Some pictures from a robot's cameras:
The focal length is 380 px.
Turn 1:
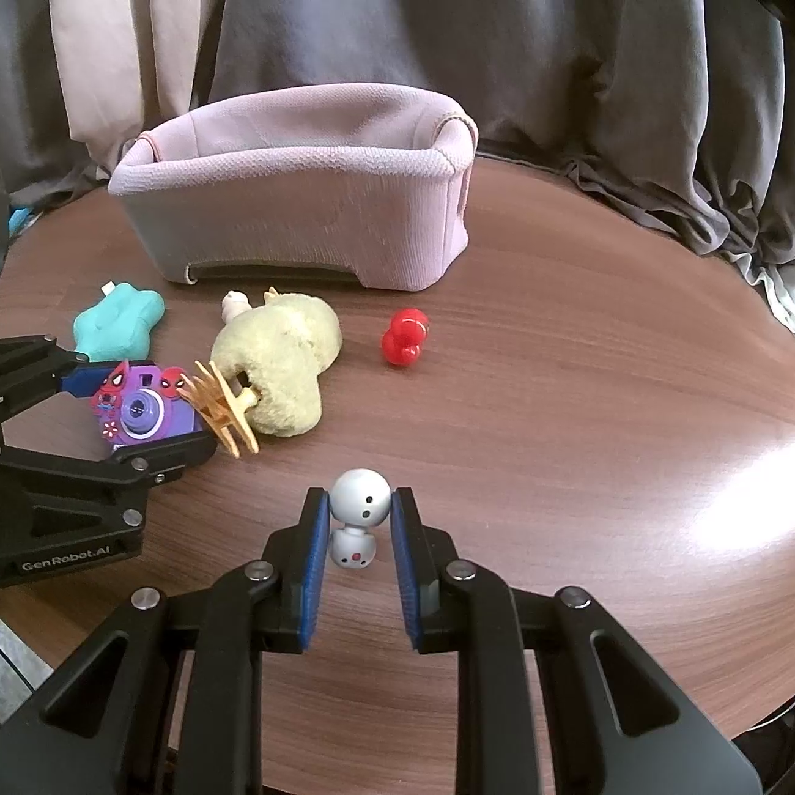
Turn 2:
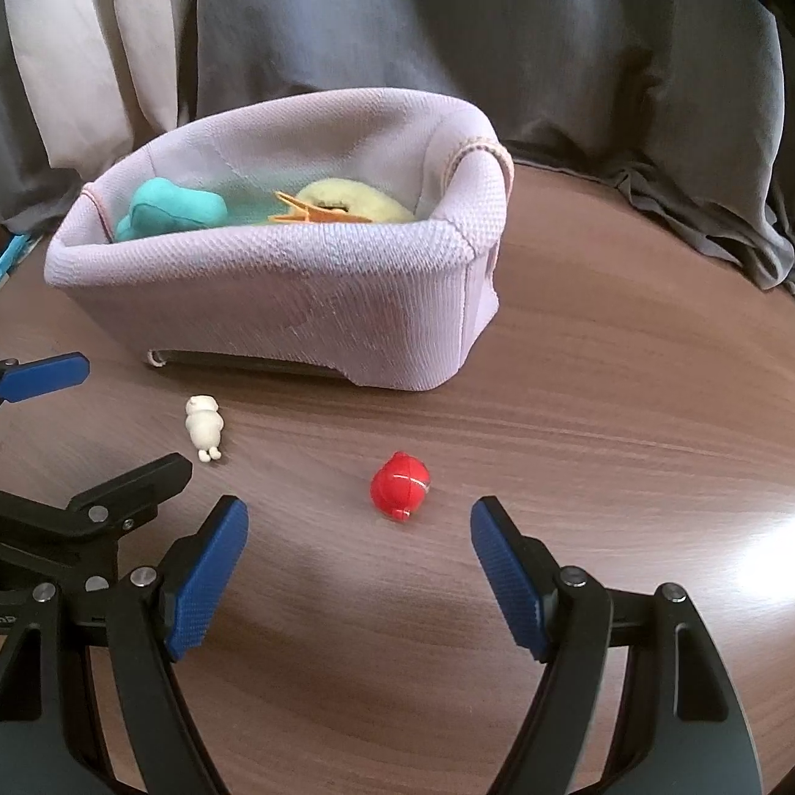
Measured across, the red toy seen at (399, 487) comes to 0.021 metres.
